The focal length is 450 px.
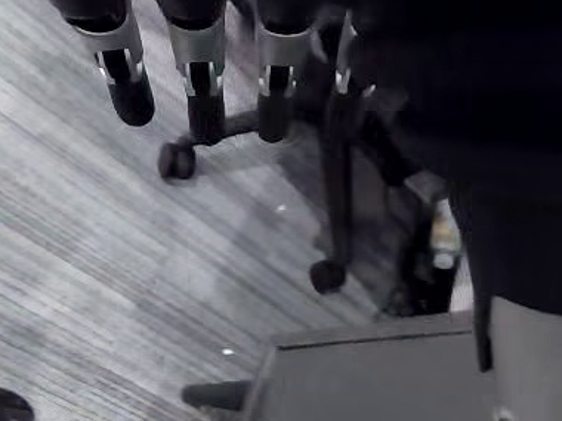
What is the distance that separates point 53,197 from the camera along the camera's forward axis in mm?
610

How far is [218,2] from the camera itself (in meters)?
0.124

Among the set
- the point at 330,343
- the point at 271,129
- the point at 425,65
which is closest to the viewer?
the point at 425,65

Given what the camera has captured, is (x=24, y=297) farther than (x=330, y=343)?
Yes

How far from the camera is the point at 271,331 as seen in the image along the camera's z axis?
0.739 meters

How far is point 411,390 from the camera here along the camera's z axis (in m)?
0.283

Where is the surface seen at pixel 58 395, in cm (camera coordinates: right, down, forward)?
(-27.0, 22.4, 56.0)

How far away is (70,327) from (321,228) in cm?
45.1

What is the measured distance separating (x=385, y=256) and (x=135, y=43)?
0.694 m

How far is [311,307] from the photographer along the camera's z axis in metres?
0.792

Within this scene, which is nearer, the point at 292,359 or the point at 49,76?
the point at 292,359

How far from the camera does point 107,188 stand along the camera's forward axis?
0.651 meters

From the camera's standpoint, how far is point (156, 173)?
2.289ft

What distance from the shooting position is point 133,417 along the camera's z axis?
0.599 meters

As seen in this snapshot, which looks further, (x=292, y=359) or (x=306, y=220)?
(x=306, y=220)

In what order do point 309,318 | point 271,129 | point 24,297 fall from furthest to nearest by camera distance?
1. point 309,318
2. point 24,297
3. point 271,129

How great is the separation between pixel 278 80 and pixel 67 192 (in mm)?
554

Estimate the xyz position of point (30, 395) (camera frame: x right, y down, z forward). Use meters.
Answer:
(-0.296, 0.218, 0.545)

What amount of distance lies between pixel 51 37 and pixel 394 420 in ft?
2.213

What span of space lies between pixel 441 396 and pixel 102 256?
50.0 cm

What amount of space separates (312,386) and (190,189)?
0.429m

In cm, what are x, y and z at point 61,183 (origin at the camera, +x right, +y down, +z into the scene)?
(-30.0, -3.7, 61.9)

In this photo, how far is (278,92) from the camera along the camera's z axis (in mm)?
157
